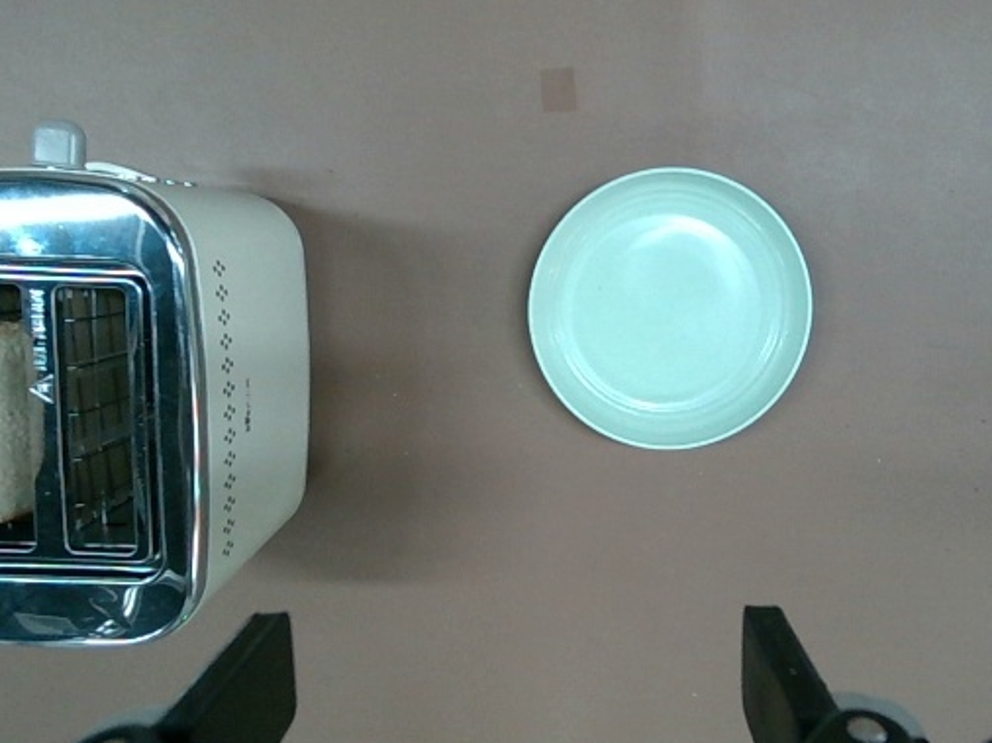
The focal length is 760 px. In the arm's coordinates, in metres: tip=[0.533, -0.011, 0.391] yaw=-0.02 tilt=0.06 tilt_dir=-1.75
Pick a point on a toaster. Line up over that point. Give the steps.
Toaster: pixel (157, 291)
Spot straight below the gripper: (562, 346)
Offset right in the image ≈ -0.194 m
Offset up in the image ≈ 0.058 m
Image right, in the arm's axes = (cos(yaw), sin(yaw)) = (cos(-0.02), sin(-0.02)) = (1.000, -0.020)
Image up, in the arm's axes = (-sin(yaw), cos(yaw)) = (0.020, 1.000)
Move = offset right × image right + offset up × image up = -0.194 × (1.000, -0.020) + 0.058 × (0.020, 1.000) = (-0.193, 0.062) m
Goal = tip + move = (0.533, -0.011) + (-0.193, 0.062) = (0.340, 0.051) m
Distance to move = √((-0.193)² + 0.062²) = 0.203 m
Lined up already (within 0.02 m)? 0.203 ≥ 0.02, so no
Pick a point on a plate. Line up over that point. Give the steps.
Plate: pixel (671, 293)
Spot straight below the gripper: (562, 346)
Offset right in the image ≈ 0.078 m
Offset up in the image ≈ 0.037 m
Image right, in the arm's axes = (cos(yaw), sin(yaw)) = (cos(-0.02), sin(-0.02)) = (1.000, -0.020)
Image up, in the arm's axes = (-sin(yaw), cos(yaw)) = (0.020, 1.000)
Move = offset right × image right + offset up × image up = 0.078 × (1.000, -0.020) + 0.037 × (0.020, 1.000) = (0.079, 0.035) m
Goal = tip + move = (0.533, -0.011) + (0.079, 0.035) = (0.612, 0.024) m
Distance to move = √(0.079² + 0.035²) = 0.086 m
Lined up already (within 0.02 m)? 0.086 ≥ 0.02, so no
